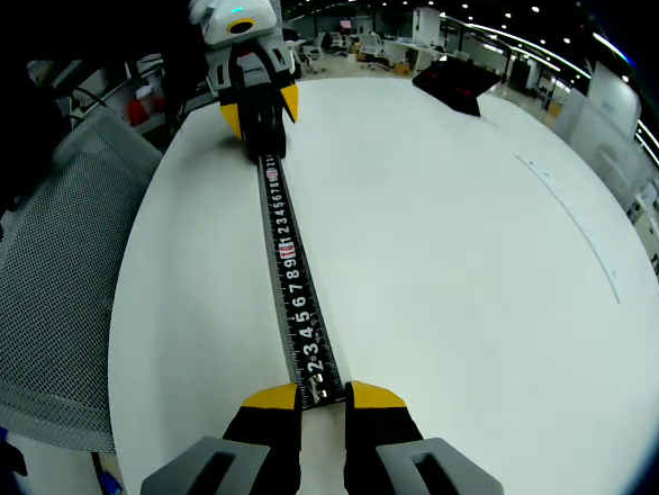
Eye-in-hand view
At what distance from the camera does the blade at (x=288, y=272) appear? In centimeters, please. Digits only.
16.0

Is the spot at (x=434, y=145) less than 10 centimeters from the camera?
Nope.

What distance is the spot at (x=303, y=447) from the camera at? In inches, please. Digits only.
3.8

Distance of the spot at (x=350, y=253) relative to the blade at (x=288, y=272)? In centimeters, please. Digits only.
4.7

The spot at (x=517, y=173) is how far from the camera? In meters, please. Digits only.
0.239

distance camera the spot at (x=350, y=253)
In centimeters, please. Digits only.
17.4

